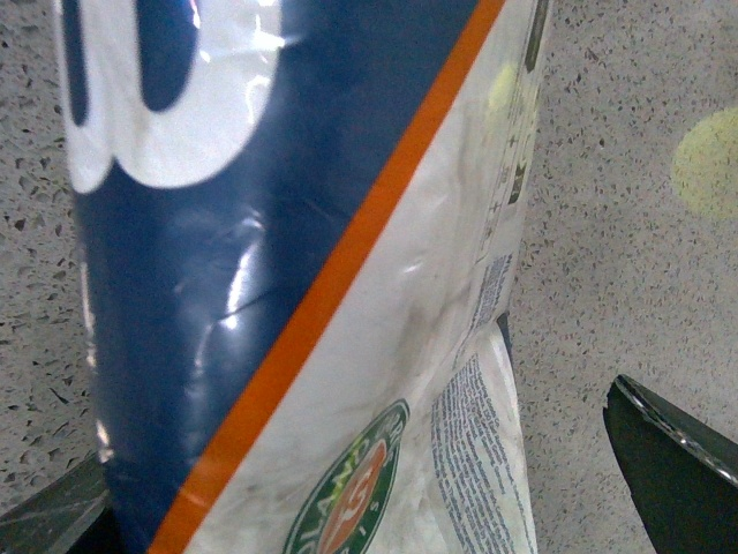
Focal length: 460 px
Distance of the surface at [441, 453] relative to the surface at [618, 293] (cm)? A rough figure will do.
14
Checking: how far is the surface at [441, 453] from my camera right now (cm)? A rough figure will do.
11
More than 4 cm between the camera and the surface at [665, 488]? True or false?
True
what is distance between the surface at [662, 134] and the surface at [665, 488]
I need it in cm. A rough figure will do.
18
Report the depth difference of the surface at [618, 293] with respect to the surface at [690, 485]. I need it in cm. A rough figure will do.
12
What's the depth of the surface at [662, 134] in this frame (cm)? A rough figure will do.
20
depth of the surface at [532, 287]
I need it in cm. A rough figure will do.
17
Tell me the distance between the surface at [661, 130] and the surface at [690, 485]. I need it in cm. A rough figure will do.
18
